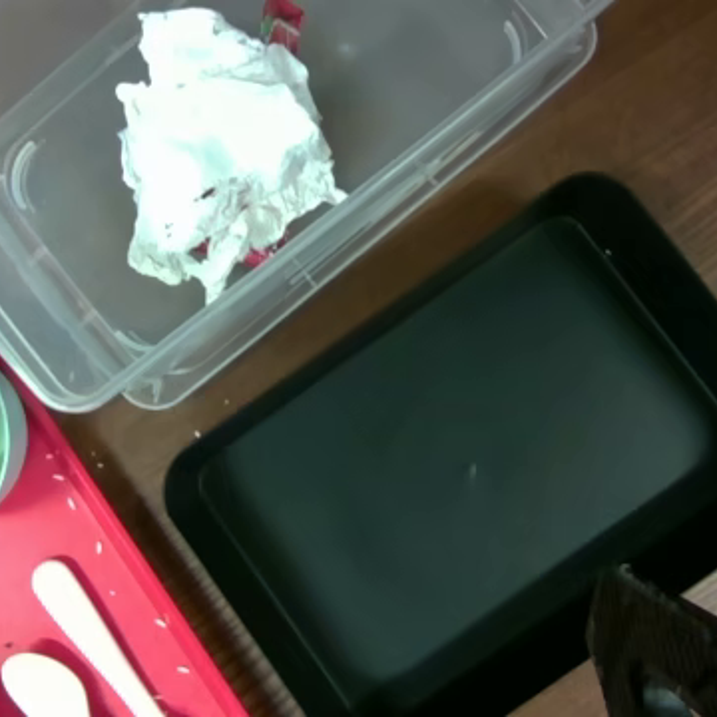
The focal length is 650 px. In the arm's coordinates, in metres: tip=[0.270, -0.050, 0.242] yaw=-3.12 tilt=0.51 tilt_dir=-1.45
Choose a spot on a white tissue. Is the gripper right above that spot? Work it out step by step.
White tissue: at (226, 150)
Spot straight below the gripper: (309, 459)
Offset right in the picture ≈ -0.040 m
Offset up in the picture ≈ 0.153 m
Picture right, in the arm's axes = (cos(yaw), sin(yaw)) = (cos(-3.12), sin(-3.12)) = (-1.000, -0.022)
Picture up, in the arm's axes = (-sin(yaw), cos(yaw)) = (0.022, -1.000)
Move = offset right * picture right + offset up * picture up = -0.040 * (-1.000, -0.022) + 0.153 * (0.022, -1.000) = (0.043, -0.152) m
Target = tip + move = (0.270, -0.050) + (0.043, -0.152) = (0.313, -0.202) m
Length of the move = sqrt(0.043^2 + (-0.152)^2) = 0.158 m
Lined up (within 0.02 m)? 0.158 >= 0.02, so no
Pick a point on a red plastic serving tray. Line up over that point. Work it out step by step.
Red plastic serving tray: at (52, 520)
Spot straight below the gripper: (309, 459)
Offset right in the picture ≈ -0.142 m
Offset up in the picture ≈ -0.035 m
Picture right, in the arm's axes = (cos(yaw), sin(yaw)) = (cos(-3.12), sin(-3.12)) = (-1.000, -0.022)
Picture up, in the arm's axes = (-sin(yaw), cos(yaw)) = (0.022, -1.000)
Move = offset right * picture right + offset up * picture up = -0.142 * (-1.000, -0.022) + (-0.035) * (0.022, -1.000) = (0.141, 0.038) m
Target = tip + move = (0.270, -0.050) + (0.141, 0.038) = (0.411, -0.012) m
Length of the move = sqrt(0.141^2 + 0.038^2) = 0.146 m
Lined up to begin with (within 0.02 m)? 0.146 >= 0.02, so no
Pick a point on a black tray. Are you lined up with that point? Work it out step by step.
Black tray: at (548, 429)
Spot straight below the gripper: (309, 459)
Offset right in the picture ≈ 0.126 m
Offset up in the picture ≈ 0.016 m
Picture right, in the arm's axes = (cos(yaw), sin(yaw)) = (cos(-3.12), sin(-3.12)) = (-1.000, -0.022)
Picture up, in the arm's axes = (-sin(yaw), cos(yaw)) = (0.022, -1.000)
Move = offset right * picture right + offset up * picture up = 0.126 * (-1.000, -0.022) + 0.016 * (0.022, -1.000) = (-0.126, -0.019) m
Target = tip + move = (0.270, -0.050) + (-0.126, -0.019) = (0.144, -0.069) m
Length of the move = sqrt((-0.126)^2 + (-0.019)^2) = 0.127 m
Lined up (within 0.02 m)? 0.127 >= 0.02, so no
